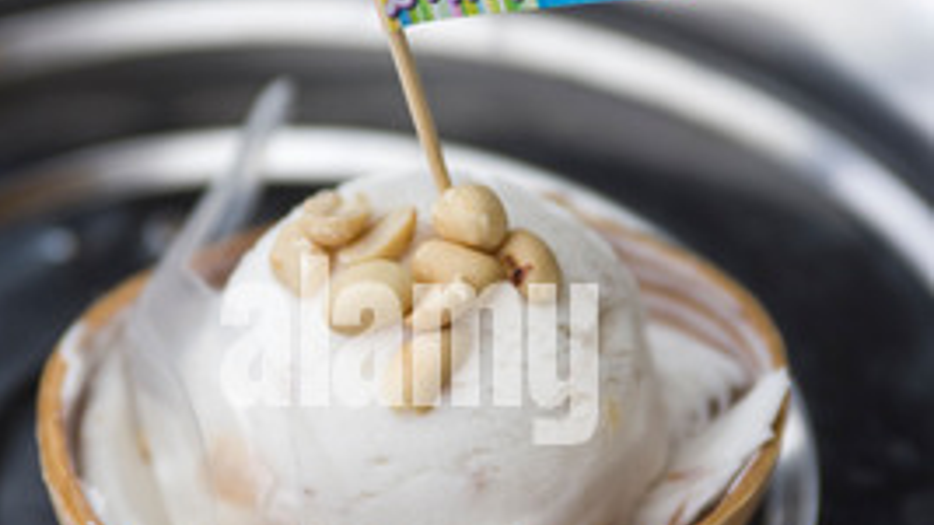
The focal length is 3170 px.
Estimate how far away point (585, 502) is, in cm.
46.2
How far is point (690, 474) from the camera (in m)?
0.48
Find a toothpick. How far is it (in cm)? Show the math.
Position in the image: (418, 106)
Edges: (393, 22), (446, 190)
Apparent size = √((446 - 393)² + (190 - 22)²) = 176 px
True size ≈ 2.6 cm
Depth = focal length × true size / apparent size = 3170 × 2.6 / 176 = 46.8 cm
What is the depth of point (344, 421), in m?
0.46
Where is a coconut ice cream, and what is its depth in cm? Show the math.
Position in the image: (425, 411)
Edges: (82, 460), (781, 376)
Apparent size = √((781 - 82)² + (460 - 376)²) = 704 px
True size ≈ 10.2 cm
Depth = focal length × true size / apparent size = 3170 × 10.2 / 704 = 45.9 cm
